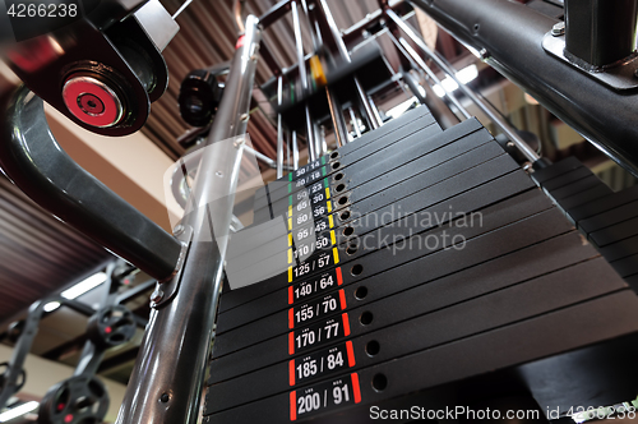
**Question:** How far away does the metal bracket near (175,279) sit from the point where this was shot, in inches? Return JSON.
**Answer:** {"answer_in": 26}

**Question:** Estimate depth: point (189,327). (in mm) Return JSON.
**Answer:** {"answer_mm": 617}

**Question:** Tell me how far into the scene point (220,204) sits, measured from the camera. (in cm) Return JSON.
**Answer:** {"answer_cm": 77}

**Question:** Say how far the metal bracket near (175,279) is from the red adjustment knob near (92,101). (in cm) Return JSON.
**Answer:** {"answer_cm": 27}

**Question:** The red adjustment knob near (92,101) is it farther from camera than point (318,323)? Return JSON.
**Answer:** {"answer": false}

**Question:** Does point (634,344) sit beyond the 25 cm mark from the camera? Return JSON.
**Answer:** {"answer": true}

